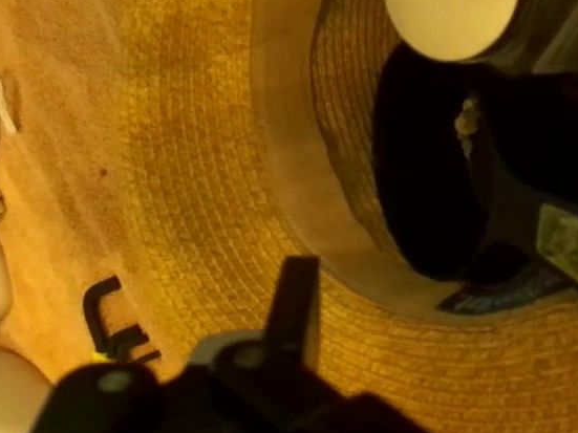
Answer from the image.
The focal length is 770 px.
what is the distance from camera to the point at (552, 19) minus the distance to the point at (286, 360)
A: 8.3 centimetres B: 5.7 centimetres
A: 8.3 centimetres
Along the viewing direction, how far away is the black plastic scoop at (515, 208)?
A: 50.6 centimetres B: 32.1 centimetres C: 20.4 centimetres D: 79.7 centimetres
C: 20.4 centimetres
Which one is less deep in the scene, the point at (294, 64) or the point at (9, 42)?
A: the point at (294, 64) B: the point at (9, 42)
A: the point at (294, 64)
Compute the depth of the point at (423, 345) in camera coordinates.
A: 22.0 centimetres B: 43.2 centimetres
A: 22.0 centimetres
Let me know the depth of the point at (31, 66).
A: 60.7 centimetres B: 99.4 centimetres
A: 60.7 centimetres
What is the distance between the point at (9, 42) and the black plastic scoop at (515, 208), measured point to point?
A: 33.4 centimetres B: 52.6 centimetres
B: 52.6 centimetres
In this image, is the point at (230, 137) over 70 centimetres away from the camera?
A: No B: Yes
A: No
